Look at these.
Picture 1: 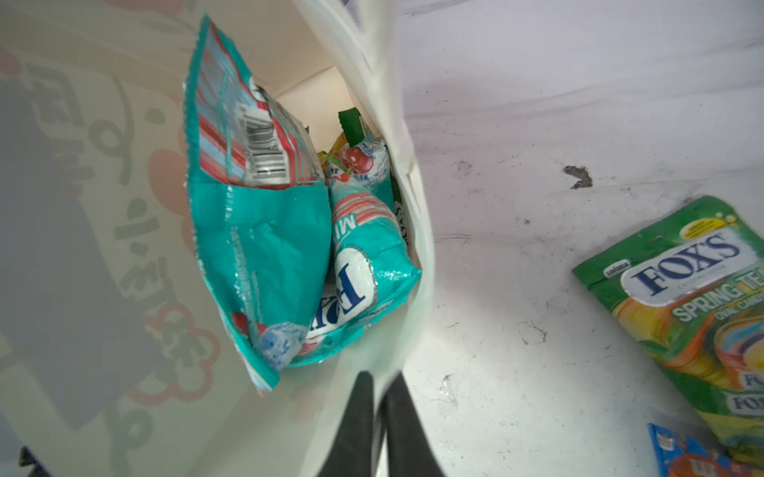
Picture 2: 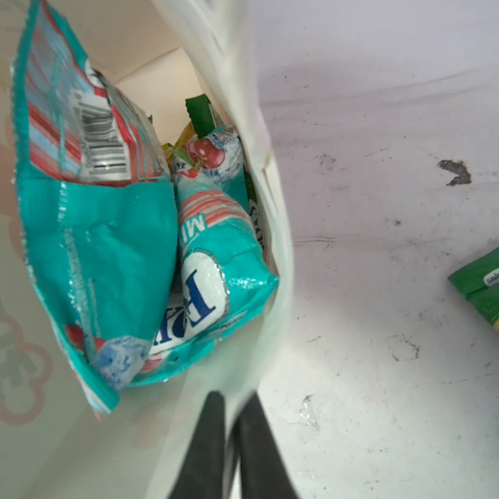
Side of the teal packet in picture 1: left.
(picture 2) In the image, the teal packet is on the left.
